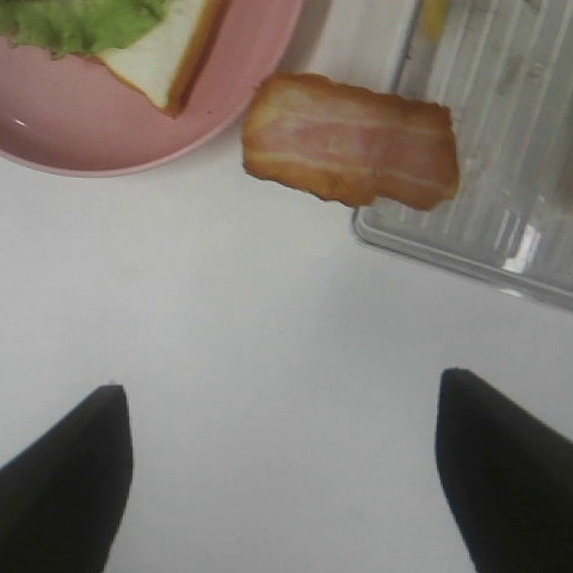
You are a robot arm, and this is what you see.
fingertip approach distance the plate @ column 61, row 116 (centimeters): 20.5
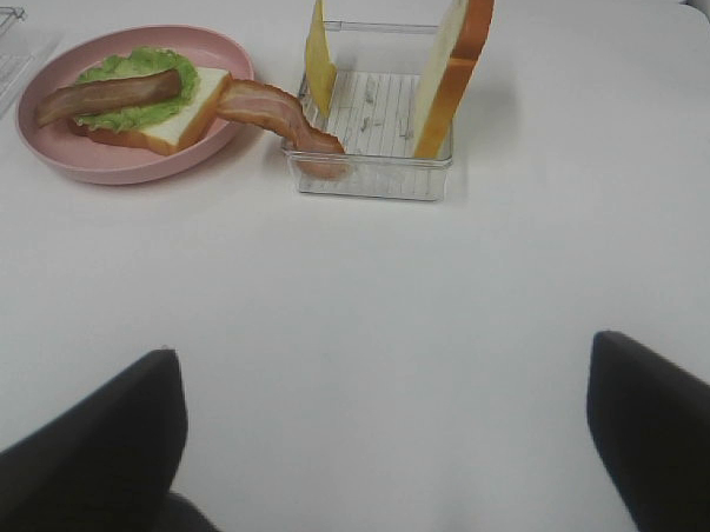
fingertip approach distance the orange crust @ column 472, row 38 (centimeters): 32.2
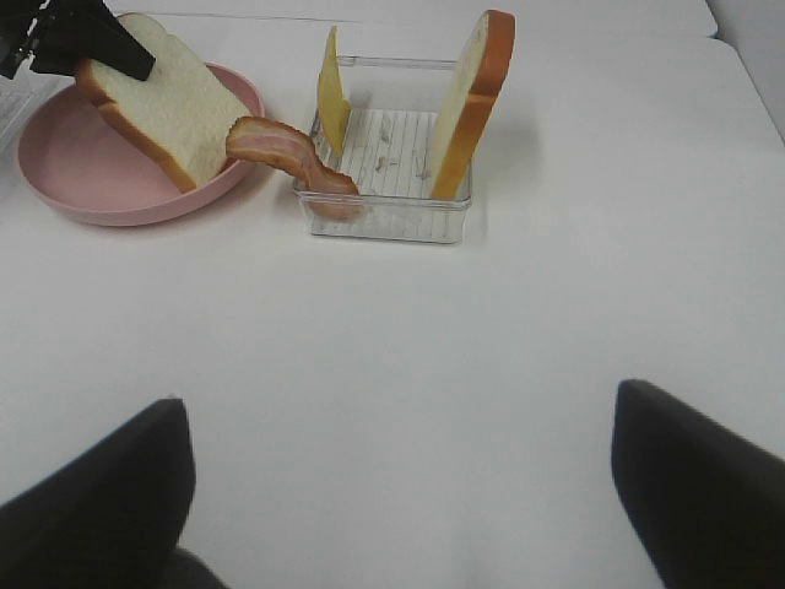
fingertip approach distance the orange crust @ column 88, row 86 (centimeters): 35.7
